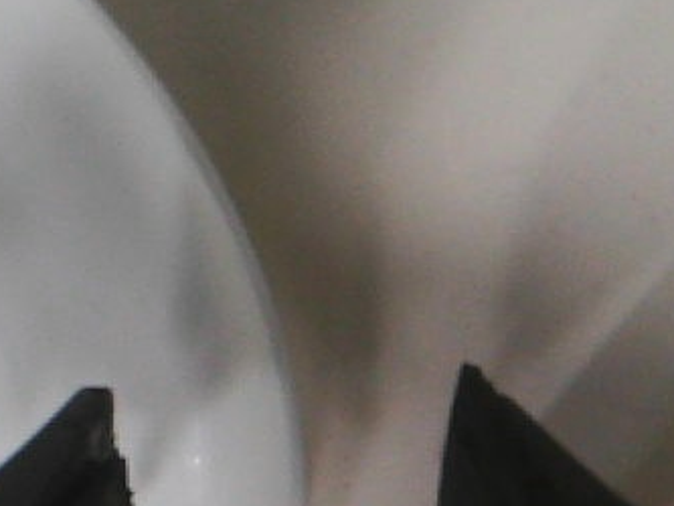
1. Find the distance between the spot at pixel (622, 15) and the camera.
12.9 centimetres
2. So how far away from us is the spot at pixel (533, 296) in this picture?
13.8 centimetres
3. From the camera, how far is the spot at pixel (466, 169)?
13.4 centimetres
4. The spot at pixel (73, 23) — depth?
12.0 centimetres
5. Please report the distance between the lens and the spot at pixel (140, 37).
12.8 centimetres
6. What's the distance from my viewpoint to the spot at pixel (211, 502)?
13.8 centimetres
